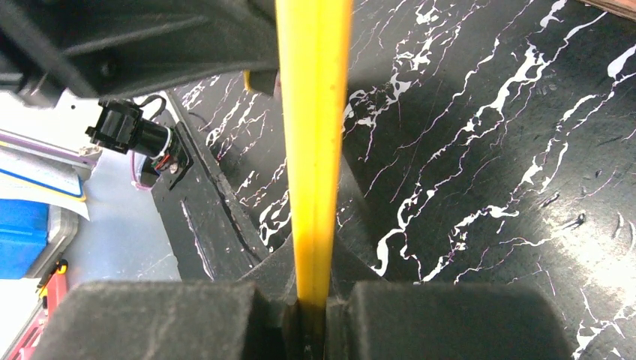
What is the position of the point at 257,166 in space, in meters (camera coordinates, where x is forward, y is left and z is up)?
(0.447, 0.084, 0.023)

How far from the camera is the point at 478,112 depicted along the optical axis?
0.950 ft

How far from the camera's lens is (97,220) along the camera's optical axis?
71.7 cm

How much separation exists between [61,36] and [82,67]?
1.1 centimetres

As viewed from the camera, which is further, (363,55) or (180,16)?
(363,55)

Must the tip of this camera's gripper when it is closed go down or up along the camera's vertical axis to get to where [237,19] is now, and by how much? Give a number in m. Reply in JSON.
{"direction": "up", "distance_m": 0.074}

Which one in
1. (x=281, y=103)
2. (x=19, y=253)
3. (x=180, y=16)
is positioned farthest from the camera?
(x=19, y=253)

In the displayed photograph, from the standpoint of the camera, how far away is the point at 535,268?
234 mm

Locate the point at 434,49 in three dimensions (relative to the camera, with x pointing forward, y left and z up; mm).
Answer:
(334, -120, 139)

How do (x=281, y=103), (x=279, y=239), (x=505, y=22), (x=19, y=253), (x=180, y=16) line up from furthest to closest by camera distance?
(x=19, y=253), (x=281, y=103), (x=279, y=239), (x=505, y=22), (x=180, y=16)

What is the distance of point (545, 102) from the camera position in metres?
0.260

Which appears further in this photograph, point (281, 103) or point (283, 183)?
point (281, 103)

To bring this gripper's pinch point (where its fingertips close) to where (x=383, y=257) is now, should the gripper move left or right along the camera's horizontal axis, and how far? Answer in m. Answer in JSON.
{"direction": "right", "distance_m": 0.069}

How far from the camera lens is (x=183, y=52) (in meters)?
0.124

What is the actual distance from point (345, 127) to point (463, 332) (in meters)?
0.354

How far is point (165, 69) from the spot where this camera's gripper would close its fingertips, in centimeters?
8.5

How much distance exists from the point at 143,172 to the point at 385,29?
0.506 m

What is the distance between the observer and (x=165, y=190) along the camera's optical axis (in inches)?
22.56

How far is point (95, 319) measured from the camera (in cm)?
3.2

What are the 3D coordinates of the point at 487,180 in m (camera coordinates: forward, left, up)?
(0.269, -0.141, 0.002)

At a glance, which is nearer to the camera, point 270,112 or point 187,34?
point 187,34

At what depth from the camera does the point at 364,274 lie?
0.280ft

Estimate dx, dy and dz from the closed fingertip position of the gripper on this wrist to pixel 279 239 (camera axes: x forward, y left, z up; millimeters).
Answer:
(237, 39, -49)

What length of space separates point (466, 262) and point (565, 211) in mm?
79

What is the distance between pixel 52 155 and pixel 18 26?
87.7 centimetres

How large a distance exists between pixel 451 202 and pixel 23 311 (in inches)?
38.91

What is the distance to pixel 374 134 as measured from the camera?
13.72 inches
